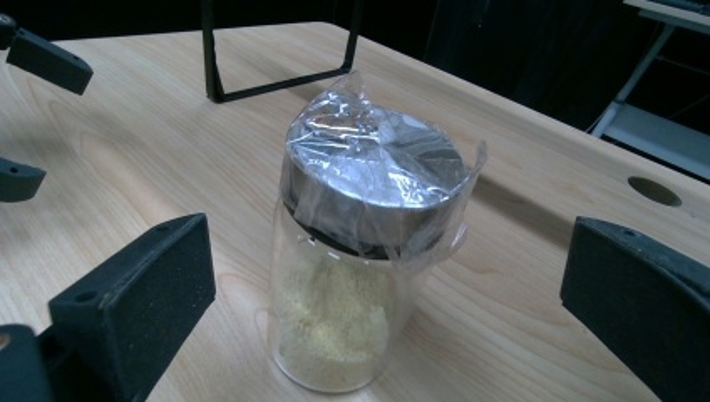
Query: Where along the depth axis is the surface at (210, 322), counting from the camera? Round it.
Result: around 17 centimeters
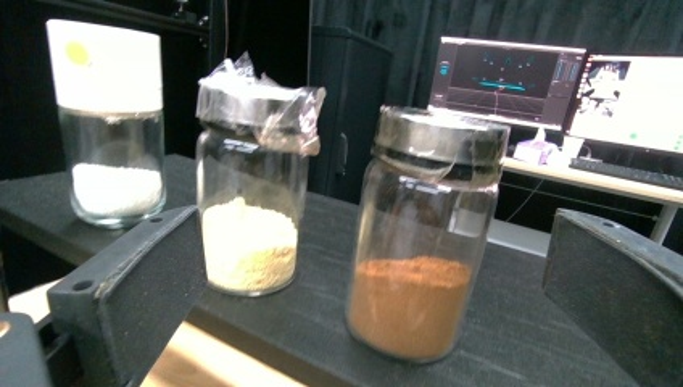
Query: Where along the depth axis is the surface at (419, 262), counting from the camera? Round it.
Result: around 14 centimeters
